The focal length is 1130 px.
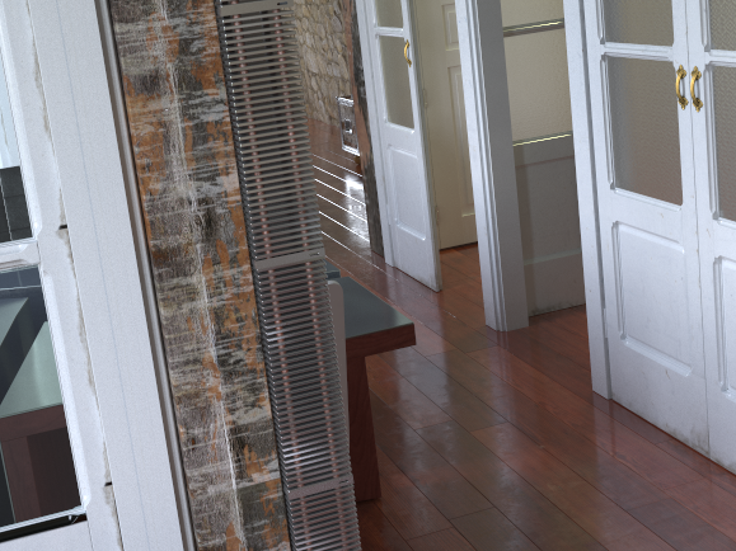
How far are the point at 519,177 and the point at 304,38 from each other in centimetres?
636

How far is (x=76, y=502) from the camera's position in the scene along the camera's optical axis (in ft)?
5.97

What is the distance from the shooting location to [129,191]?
1715mm

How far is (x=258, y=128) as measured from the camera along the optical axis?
67.4 inches

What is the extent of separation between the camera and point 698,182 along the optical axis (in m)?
3.07

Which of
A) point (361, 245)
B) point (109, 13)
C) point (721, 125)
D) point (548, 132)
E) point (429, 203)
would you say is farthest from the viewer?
point (361, 245)

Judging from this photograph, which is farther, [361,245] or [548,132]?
[361,245]

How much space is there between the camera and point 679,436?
3447mm

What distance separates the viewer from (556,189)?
4.58 meters

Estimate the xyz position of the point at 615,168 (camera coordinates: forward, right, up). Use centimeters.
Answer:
(348, 76, 33)

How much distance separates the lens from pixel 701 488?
10.4 ft

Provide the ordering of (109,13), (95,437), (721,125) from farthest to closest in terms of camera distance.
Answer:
(721,125) > (95,437) > (109,13)

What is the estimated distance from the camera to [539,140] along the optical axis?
4.49m

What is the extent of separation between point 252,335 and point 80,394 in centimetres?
28

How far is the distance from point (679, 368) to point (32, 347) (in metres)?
2.19

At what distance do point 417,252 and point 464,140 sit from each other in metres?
0.75

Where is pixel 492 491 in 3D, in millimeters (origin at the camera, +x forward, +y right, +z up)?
(3276, 353, -614)

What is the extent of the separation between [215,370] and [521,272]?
2813 mm

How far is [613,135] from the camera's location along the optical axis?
3.45 meters

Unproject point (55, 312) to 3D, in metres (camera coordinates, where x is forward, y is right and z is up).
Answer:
(1.73, -0.48, -0.06)

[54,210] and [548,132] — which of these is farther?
[548,132]

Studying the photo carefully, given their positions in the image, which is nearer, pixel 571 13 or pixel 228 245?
pixel 228 245

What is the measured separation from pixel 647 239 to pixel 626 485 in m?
0.72
